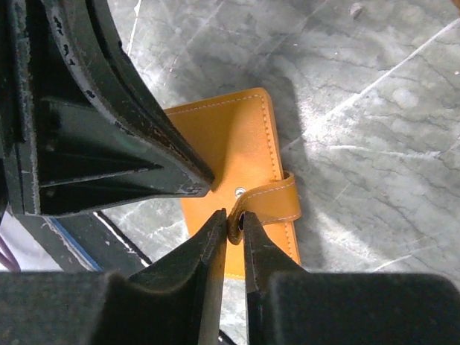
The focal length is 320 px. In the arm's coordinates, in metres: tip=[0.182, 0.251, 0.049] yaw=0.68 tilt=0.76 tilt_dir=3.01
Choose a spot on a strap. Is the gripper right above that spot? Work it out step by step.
Strap: at (270, 200)
Going straight down, the gripper lands at: (249, 207)
Error right in the picture ≈ 0.009 m
Error up in the picture ≈ 0.003 m
Picture right, in the arm's axes = (cos(yaw), sin(yaw)) = (cos(0.68), sin(0.68)) = (0.778, 0.629)
Picture up, in the arm's axes = (-sin(yaw), cos(yaw)) = (-0.629, 0.778)
Move = error right × picture right + error up × picture up = 0.009 × (0.778, 0.629) + 0.003 × (-0.629, 0.778) = (0.005, 0.008) m
Goal = tip + move = (0.182, 0.251) + (0.005, 0.008) = (0.187, 0.259) m
Distance to move = √(0.005² + 0.008²) = 0.009 m
Lined up (within 0.02 m)? 0.009 < 0.02, so yes
